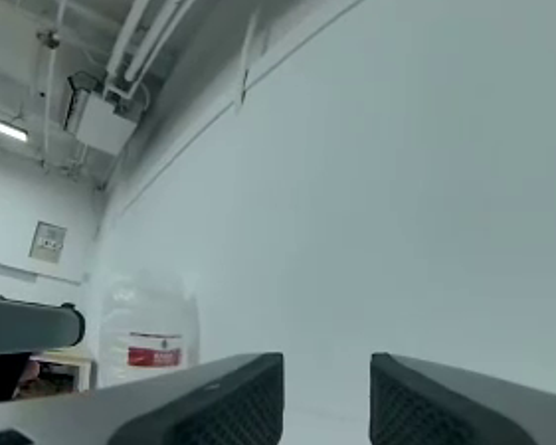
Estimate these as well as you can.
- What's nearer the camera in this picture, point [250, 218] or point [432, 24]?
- Point [432, 24]
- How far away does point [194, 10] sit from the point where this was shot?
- ~2234 millimeters
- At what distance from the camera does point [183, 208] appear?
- ~1464 millimeters
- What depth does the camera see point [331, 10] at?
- ~889 millimeters
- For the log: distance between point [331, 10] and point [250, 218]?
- ~771 millimeters
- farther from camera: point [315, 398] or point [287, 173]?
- Point [287, 173]
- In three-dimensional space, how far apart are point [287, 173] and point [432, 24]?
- ~528 millimeters
